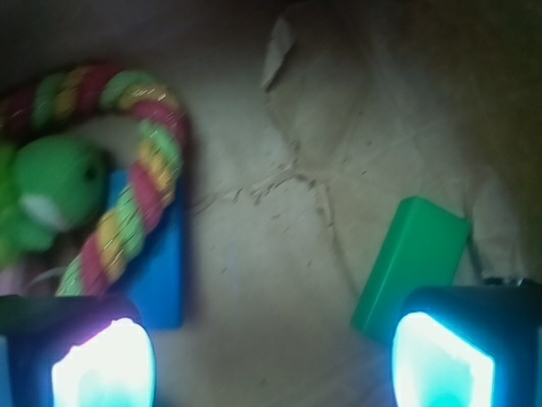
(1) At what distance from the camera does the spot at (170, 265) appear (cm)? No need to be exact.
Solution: 14 cm
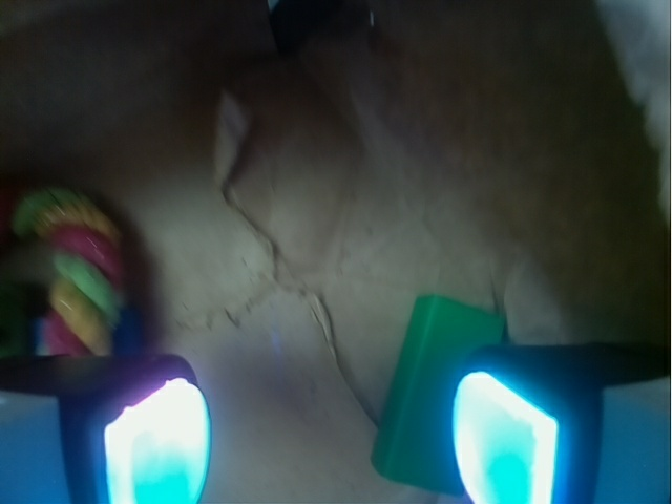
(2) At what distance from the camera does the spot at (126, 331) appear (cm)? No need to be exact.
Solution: 12 cm
